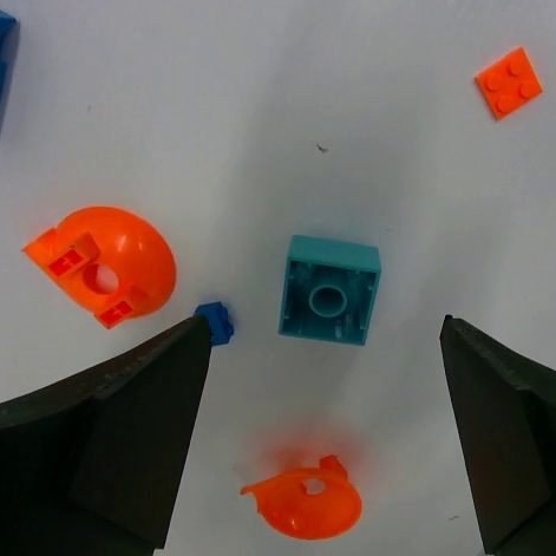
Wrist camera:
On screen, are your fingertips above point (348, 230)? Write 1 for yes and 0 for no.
0

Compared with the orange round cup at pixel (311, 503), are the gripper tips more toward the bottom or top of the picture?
top

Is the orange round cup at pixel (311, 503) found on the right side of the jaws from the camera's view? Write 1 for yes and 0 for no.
0

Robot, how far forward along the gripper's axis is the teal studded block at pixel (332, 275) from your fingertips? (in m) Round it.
0.02 m

